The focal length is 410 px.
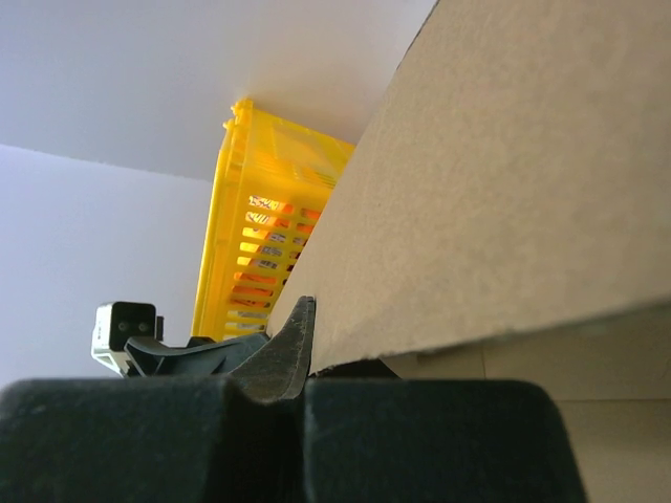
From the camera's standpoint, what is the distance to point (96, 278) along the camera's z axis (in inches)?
30.02

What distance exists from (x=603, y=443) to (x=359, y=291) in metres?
0.213

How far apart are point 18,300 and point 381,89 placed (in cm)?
72.1

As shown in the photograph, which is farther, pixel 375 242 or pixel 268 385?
pixel 375 242

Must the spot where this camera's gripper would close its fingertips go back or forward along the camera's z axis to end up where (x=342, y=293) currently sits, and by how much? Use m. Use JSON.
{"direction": "back", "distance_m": 0.030}

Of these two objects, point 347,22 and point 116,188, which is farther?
point 116,188

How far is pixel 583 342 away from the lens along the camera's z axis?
0.842 ft

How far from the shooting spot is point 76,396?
1.31 inches

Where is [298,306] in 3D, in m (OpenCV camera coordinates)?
(-0.013, 0.017, 0.133)

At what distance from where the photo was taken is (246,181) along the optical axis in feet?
1.205

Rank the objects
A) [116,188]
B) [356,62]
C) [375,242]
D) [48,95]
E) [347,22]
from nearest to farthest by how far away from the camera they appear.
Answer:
[375,242]
[347,22]
[356,62]
[48,95]
[116,188]

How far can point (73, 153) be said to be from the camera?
0.817m

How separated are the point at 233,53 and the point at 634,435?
64.6 cm

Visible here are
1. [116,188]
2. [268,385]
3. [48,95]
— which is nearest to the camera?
[268,385]

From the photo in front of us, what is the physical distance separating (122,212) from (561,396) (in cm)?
82.8

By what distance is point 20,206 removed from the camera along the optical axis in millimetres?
764

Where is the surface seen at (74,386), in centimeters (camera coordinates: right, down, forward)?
(-2.2, 1.1, 3.4)

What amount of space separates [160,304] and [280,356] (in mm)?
767

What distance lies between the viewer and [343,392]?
0.109ft

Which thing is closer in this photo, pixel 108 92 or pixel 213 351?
pixel 213 351

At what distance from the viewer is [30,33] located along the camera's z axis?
573mm

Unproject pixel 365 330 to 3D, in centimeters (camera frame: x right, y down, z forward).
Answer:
(0.6, 1.7, 9.4)

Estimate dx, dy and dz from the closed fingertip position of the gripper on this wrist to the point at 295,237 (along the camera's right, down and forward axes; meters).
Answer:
(-0.037, -0.036, 0.261)

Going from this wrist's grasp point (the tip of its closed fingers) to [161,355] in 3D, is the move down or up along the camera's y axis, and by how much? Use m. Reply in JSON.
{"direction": "down", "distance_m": 0.053}

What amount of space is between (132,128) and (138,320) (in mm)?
544

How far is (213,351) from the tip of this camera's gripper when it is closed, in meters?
0.157

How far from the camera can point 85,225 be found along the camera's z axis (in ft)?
2.601
